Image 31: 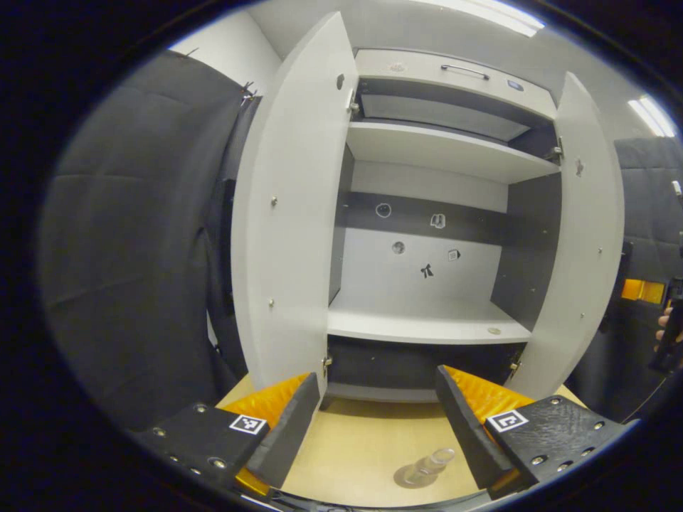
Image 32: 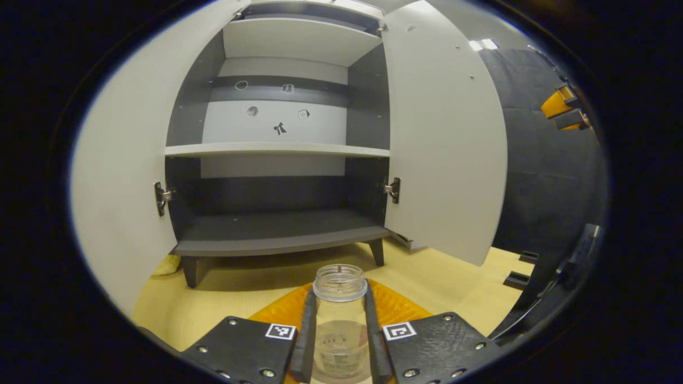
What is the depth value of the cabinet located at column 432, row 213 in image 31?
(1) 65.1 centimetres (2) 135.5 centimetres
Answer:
(1)
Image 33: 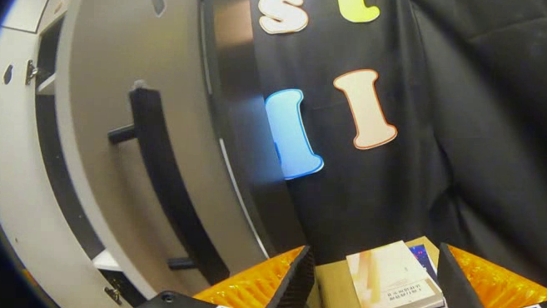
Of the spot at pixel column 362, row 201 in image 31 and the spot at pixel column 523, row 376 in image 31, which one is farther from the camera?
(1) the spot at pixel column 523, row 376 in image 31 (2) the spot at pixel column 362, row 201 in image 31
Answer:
(2)
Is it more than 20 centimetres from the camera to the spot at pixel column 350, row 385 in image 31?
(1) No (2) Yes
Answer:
(2)
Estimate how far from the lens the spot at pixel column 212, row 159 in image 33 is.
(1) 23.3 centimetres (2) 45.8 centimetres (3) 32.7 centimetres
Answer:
(3)
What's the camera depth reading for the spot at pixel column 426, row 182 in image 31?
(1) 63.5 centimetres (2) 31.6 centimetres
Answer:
(1)
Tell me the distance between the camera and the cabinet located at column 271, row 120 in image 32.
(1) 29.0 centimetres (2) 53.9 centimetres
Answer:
(2)
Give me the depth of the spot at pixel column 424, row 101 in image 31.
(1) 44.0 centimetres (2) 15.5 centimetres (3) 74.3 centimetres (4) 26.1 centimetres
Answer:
(1)
